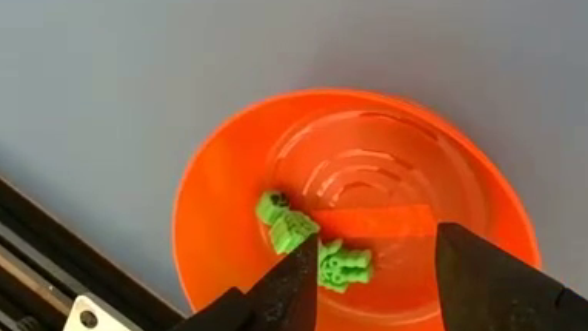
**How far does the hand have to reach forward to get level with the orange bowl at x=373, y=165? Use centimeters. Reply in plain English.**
The remaining forward travel before the fingers are even with the orange bowl at x=373, y=165 is 7.9cm.

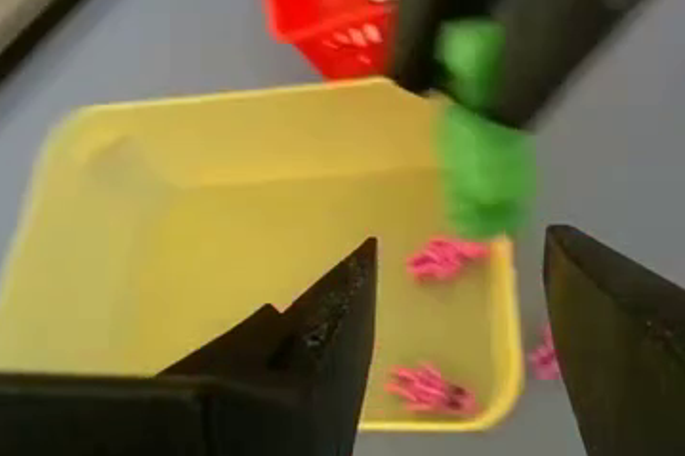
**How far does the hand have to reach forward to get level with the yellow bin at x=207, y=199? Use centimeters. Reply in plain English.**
The remaining forward travel before the fingers are even with the yellow bin at x=207, y=199 is 18.2cm.

